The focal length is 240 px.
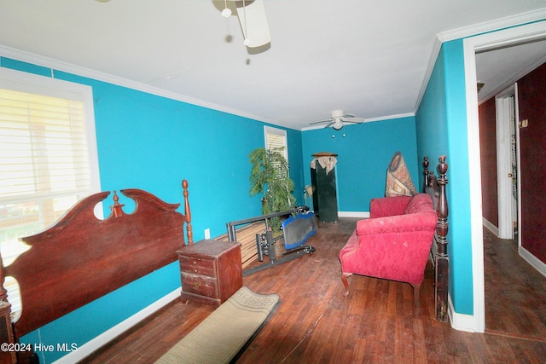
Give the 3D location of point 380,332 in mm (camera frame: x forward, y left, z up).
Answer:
(1937, -876, -1218)

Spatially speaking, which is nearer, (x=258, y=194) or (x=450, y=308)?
(x=450, y=308)

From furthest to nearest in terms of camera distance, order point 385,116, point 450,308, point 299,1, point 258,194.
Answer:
point 385,116
point 258,194
point 450,308
point 299,1

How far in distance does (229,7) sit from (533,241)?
3979mm

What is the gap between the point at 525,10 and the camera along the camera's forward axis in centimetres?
158

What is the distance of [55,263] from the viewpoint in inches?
65.6

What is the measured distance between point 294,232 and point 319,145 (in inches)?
130

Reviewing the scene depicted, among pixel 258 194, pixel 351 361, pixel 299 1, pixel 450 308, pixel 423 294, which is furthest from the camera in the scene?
pixel 258 194

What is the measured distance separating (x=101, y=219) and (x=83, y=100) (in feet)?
3.35

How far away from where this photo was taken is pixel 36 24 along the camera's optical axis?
4.58ft

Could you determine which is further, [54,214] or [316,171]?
[316,171]

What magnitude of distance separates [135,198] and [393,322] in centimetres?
254

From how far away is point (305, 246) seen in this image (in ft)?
12.4

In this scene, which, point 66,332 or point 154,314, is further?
point 154,314

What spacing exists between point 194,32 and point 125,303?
2.37 m

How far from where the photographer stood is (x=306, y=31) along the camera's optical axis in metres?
1.66

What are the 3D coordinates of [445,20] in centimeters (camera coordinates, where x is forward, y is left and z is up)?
(162, -117, 110)

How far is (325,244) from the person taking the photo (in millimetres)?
4117

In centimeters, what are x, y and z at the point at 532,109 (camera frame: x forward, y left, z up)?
(268, -292, 81)

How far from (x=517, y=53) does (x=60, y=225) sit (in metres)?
4.14

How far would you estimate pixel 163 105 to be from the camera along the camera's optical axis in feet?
8.84

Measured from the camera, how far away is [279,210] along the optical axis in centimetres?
397

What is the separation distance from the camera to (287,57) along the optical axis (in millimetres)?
2043
